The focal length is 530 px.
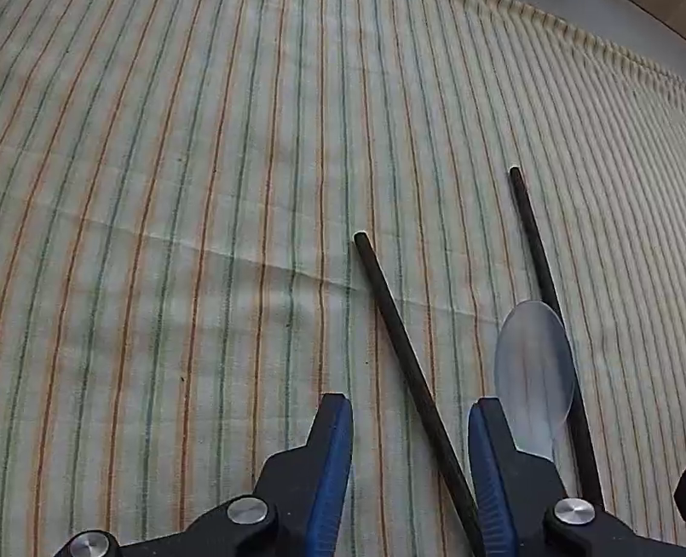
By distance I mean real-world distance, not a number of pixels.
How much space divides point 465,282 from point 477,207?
0.035 metres

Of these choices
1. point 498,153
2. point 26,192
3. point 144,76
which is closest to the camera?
point 26,192

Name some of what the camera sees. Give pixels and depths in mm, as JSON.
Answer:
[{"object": "striped cloth", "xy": [106, 166], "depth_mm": 147}]

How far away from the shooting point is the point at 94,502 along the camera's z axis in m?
0.108

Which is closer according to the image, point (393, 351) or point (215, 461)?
point (215, 461)

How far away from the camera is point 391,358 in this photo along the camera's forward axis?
0.508 ft

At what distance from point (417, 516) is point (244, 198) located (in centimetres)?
10.7

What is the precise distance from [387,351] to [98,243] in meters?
0.090

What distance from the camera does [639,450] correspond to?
174 mm

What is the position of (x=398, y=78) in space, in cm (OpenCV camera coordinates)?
(2.2, -8.6, 21.3)

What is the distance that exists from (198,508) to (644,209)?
0.250 meters

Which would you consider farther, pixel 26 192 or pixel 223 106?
pixel 223 106

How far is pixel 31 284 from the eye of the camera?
0.408 ft

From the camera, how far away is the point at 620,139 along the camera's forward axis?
26.7 centimetres

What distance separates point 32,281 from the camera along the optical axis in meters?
0.125

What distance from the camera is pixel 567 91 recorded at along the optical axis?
266 millimetres

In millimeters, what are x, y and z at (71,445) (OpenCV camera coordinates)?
(-68, 40, 112)

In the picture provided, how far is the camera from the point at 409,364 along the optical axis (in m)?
0.153
